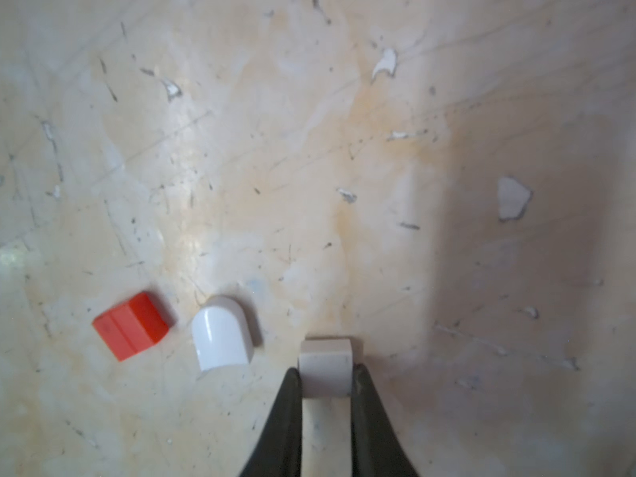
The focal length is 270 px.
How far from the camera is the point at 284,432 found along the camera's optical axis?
6.8cm

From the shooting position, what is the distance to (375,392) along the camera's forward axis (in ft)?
0.262

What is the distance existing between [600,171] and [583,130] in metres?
0.014

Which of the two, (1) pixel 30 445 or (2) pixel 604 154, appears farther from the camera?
(1) pixel 30 445

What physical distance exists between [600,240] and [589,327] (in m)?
0.031

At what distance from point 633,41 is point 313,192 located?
9.8 centimetres

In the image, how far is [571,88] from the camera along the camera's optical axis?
75 mm

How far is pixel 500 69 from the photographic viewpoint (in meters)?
0.074

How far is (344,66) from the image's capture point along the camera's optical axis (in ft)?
0.245

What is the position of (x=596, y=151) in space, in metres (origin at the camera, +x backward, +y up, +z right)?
(-0.079, 0.025, 0.085)

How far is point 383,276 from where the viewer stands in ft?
0.300

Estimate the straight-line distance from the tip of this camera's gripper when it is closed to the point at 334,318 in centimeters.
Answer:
2.2

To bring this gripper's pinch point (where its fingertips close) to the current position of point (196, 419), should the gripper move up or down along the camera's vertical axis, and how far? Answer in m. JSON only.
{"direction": "down", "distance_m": 0.019}

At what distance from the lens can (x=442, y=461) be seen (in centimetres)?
11.2

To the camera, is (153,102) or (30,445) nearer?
(153,102)

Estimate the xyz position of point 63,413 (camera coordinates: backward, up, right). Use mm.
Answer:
(-109, -64, -100)

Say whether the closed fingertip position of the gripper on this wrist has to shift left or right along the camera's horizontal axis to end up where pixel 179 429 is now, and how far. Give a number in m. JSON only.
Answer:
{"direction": "left", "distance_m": 0.058}

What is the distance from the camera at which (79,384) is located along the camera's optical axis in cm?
10.6

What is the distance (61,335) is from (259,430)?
81 millimetres

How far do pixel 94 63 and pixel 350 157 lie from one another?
0.255 feet

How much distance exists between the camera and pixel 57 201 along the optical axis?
8.7 cm

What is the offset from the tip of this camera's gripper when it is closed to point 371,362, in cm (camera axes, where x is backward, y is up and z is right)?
(-0.4, 0.5, 1.7)

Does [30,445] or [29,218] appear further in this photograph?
[30,445]

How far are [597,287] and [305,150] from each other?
10.9cm

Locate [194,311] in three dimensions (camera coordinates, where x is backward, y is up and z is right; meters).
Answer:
(-0.097, -0.024, -0.044)
